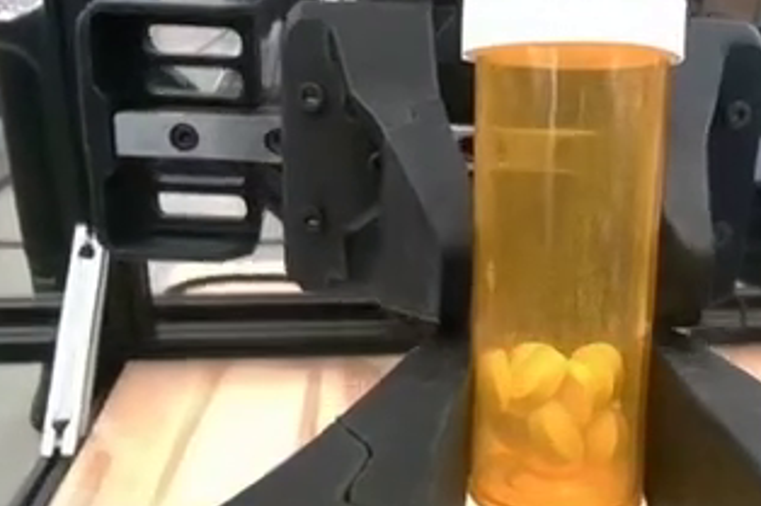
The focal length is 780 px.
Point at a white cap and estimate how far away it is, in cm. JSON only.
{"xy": [536, 10], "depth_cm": 8.8}
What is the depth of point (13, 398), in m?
0.538
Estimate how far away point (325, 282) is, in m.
0.161
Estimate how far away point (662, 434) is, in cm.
8.6
